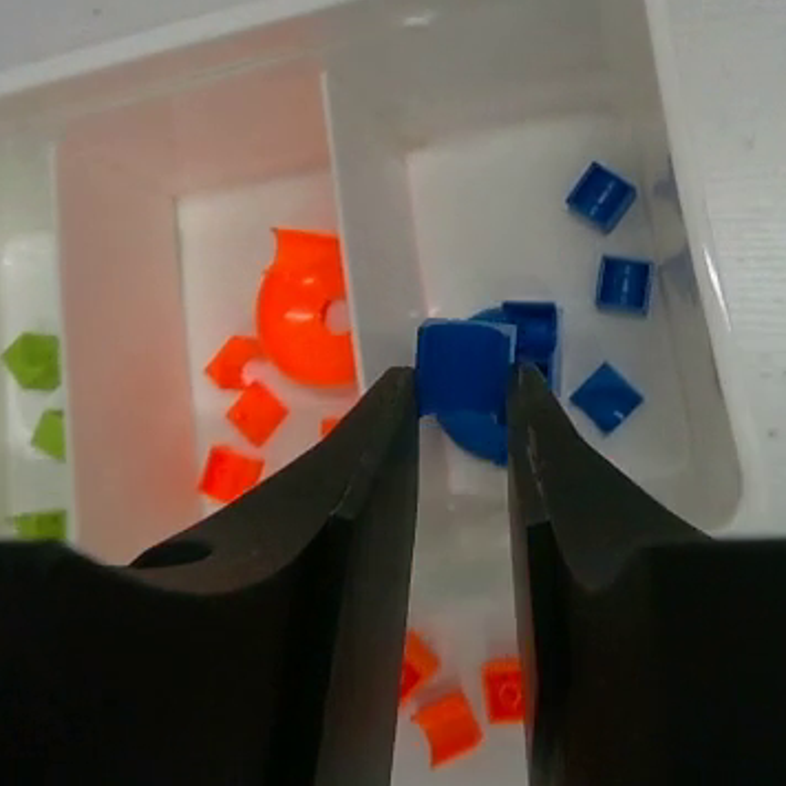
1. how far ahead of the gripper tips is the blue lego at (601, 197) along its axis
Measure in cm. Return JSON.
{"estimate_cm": 10.8}
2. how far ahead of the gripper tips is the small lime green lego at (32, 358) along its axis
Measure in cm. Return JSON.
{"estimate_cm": 9.1}
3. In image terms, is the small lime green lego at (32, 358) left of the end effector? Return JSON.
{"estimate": true}
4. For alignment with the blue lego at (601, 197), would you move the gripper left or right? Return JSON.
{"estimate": "right"}
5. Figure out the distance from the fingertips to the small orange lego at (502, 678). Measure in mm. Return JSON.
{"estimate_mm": 147}
